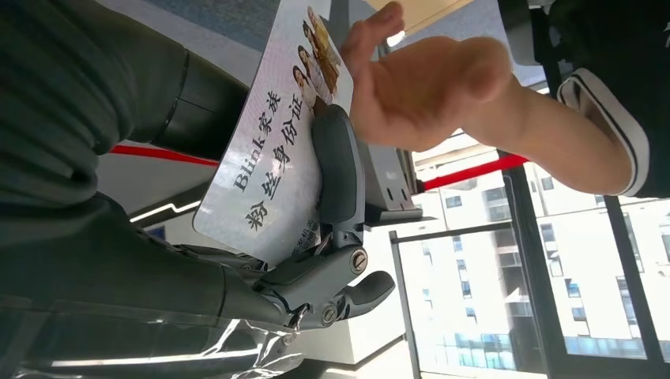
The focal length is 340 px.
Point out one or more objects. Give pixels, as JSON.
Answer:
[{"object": "ID card", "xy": [272, 151]}]

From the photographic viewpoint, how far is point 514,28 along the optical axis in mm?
778

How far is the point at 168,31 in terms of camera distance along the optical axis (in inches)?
61.09

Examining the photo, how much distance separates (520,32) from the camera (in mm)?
793
